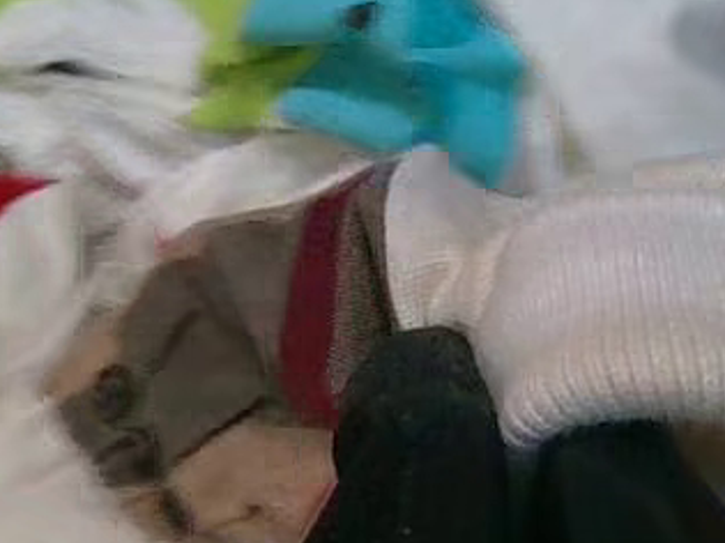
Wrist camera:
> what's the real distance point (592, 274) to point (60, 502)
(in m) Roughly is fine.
Around 0.19 m
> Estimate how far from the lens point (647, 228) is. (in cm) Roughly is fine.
Around 8 cm
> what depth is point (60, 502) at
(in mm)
Around 231 mm
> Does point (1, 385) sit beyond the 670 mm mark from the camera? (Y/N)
N
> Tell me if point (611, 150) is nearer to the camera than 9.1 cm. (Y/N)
N
